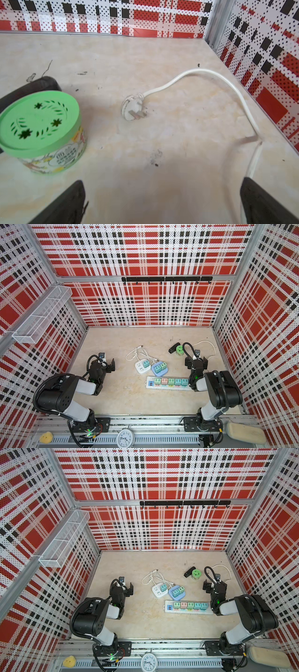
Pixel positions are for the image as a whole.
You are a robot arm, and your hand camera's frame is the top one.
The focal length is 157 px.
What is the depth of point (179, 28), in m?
0.459
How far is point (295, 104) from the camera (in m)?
0.285
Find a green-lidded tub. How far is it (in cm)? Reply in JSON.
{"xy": [37, 125], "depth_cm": 14.4}
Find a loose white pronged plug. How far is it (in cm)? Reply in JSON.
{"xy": [132, 109], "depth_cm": 20.8}
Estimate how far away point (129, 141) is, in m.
0.200
